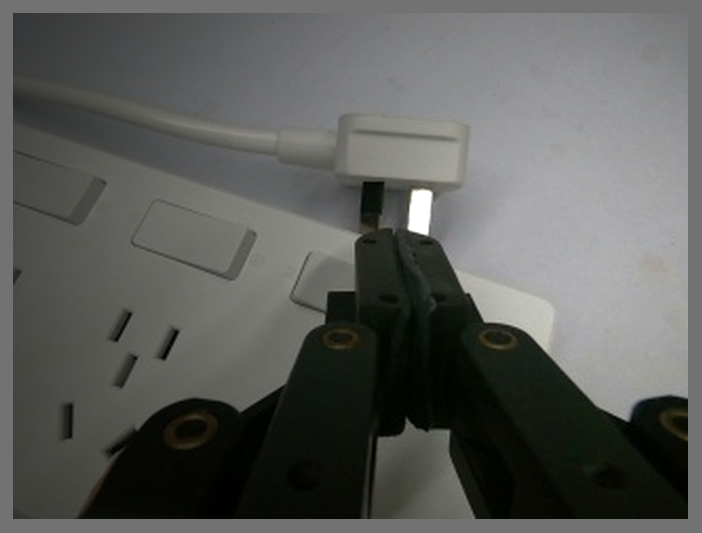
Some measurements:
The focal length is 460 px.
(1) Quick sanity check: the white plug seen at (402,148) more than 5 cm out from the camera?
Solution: yep
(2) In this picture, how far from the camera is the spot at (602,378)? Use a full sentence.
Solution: The depth of the spot at (602,378) is 12.9 cm.
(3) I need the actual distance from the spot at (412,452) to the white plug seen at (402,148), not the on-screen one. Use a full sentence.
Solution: A straight line from the spot at (412,452) to the white plug seen at (402,148) would be 7.2 cm long.
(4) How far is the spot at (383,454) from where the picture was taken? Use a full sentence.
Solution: The camera sees the spot at (383,454) at a depth of 10.1 cm.
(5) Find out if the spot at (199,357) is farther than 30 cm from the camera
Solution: nope
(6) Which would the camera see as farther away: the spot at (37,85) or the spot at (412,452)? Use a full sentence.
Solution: Of the spot at (37,85) and the spot at (412,452), the one sitting further away is the spot at (37,85).
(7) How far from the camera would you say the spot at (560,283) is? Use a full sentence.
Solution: Seen from the camera, the spot at (560,283) lies at a depth of 13.8 cm.
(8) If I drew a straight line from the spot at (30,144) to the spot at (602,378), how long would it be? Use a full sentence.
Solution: The distance of the spot at (30,144) from the spot at (602,378) is about 17.3 cm.
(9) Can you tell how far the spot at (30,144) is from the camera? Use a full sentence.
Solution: The spot at (30,144) lies at roughly 12.8 cm from the camera.
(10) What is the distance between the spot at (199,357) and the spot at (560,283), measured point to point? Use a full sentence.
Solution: The real-world distance between the spot at (199,357) and the spot at (560,283) is approximately 10.5 cm.
